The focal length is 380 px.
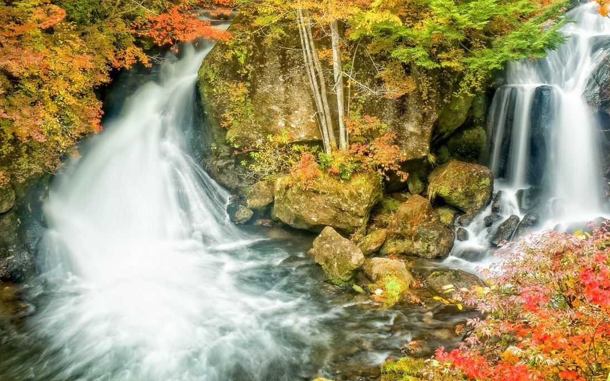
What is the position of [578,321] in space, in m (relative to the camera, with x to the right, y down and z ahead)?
(2.82, 1.34, 3.67)

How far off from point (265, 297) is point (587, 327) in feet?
23.8

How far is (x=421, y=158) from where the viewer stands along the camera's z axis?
11.9m

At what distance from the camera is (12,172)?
9.98m

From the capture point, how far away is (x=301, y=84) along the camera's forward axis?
1209 centimetres

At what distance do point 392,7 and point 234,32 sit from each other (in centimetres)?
528

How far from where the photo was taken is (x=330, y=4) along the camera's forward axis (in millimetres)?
9715

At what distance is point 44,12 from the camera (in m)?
8.87

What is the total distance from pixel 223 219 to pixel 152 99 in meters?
5.28

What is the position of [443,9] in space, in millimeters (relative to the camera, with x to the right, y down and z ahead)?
(3559, -4617, 8851)

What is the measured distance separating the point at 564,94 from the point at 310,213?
939cm

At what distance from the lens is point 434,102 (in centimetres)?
1166

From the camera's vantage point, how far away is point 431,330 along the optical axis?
762cm

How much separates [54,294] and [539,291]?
10274 mm

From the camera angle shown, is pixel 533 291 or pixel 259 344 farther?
pixel 259 344

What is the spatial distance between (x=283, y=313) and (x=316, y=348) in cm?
145

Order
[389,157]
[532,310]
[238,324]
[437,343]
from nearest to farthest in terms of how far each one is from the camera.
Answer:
1. [532,310]
2. [437,343]
3. [238,324]
4. [389,157]

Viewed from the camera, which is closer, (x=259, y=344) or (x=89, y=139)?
(x=259, y=344)

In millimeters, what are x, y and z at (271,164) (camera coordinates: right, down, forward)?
(-968, -874, 12168)

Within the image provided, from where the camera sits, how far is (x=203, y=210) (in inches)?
500

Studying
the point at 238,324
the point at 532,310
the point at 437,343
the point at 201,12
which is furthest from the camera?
the point at 201,12

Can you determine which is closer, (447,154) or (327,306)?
(327,306)

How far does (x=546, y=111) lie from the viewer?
11.5 metres
